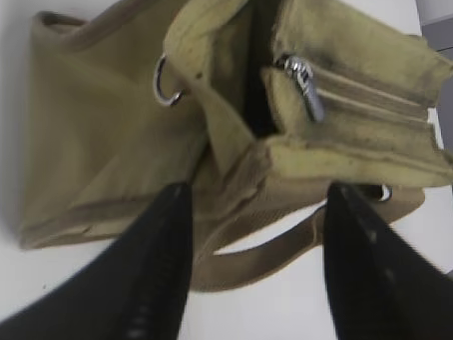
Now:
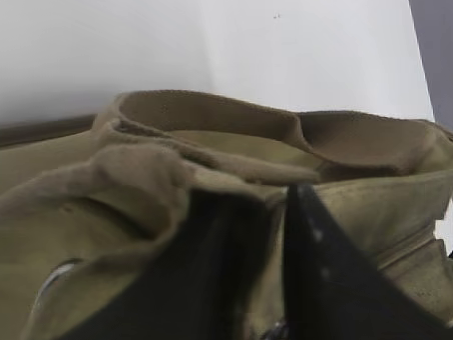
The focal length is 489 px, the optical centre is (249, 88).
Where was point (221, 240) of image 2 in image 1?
on the gripper
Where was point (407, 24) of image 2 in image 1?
hidden
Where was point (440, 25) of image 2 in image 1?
out of view
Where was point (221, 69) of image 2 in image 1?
hidden
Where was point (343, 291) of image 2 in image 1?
on the gripper
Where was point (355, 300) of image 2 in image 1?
on the gripper
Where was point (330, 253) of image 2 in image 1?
on the gripper
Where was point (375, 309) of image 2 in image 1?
on the gripper
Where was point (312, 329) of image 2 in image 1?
on the gripper
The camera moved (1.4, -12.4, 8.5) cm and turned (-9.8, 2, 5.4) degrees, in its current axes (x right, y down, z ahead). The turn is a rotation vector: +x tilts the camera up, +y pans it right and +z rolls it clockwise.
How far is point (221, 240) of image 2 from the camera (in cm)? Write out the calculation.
In image 1: it moves with the camera, so can't triangulate
Depth by eye ≈ 9.0 cm
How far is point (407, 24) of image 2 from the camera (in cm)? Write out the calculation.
In image 1: hidden, so can't triangulate
Depth by eye ≈ 70.3 cm
